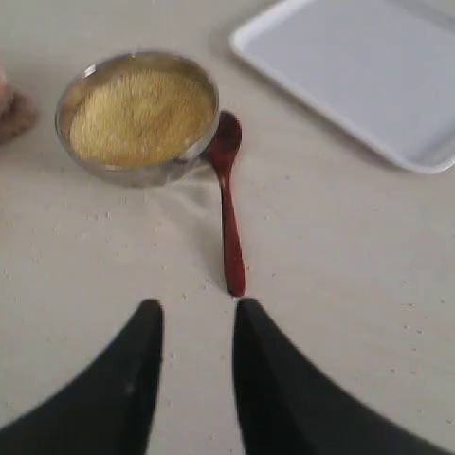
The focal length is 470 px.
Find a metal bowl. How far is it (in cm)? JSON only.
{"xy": [164, 171], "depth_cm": 37.1}
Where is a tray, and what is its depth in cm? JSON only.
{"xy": [409, 76], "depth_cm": 45.2}
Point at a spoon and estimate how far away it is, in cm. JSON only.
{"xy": [221, 152], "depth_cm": 41.3}
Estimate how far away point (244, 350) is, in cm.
10.5
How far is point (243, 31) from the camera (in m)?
0.505
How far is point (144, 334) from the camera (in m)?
0.095
